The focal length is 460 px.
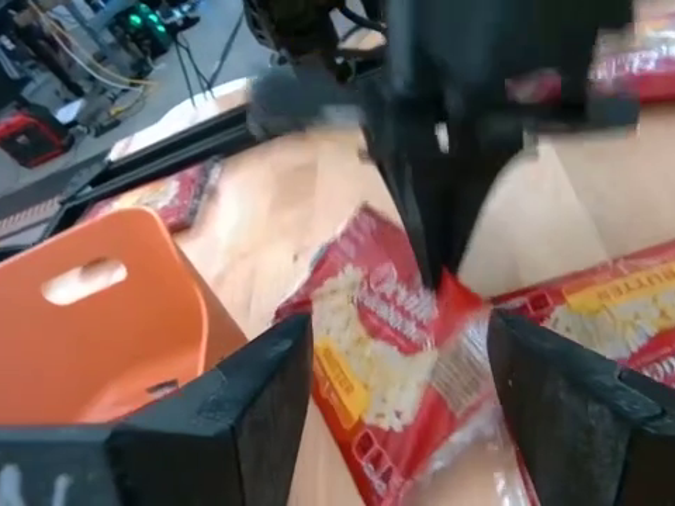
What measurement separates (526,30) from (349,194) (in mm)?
233

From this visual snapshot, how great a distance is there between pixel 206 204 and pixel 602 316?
0.369 meters

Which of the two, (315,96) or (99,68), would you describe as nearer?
(315,96)

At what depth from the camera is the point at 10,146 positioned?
3700 mm

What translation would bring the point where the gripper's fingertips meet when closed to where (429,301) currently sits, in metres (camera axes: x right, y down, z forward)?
(0.028, 0.003, 0.105)

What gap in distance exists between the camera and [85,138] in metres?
3.706

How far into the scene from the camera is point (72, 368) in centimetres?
30.0

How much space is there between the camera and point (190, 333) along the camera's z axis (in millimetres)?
295

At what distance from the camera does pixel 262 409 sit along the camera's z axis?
0.224 feet

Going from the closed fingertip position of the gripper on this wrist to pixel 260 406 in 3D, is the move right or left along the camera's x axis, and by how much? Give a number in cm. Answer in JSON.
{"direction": "left", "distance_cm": 2.7}

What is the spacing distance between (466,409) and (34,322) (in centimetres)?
25.6

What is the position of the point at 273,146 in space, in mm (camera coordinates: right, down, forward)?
(-66, -110, 478)

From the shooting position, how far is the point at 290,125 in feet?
0.597

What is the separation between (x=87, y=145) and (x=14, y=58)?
1.056 meters

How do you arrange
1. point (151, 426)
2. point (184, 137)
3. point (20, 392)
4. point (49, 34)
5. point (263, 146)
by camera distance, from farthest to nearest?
point (49, 34) > point (184, 137) > point (263, 146) > point (20, 392) > point (151, 426)

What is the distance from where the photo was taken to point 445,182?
0.638ft

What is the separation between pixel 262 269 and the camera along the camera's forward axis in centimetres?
35.5

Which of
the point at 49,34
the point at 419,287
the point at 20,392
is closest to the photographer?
the point at 419,287

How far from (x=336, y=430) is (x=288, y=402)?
0.152 meters

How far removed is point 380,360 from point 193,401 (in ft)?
0.526

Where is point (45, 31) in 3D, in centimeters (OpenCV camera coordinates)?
(-232.6, -177.0, 374.8)

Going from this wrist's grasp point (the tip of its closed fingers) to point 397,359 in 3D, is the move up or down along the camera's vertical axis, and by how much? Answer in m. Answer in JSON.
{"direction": "down", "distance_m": 0.029}

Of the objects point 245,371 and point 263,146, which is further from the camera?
point 263,146

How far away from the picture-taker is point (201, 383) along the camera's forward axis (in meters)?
0.070

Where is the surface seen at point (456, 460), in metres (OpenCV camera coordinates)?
(0.054, 0.095, 0.203)

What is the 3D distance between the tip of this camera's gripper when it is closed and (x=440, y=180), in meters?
0.103

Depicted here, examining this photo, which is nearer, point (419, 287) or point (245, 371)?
point (245, 371)
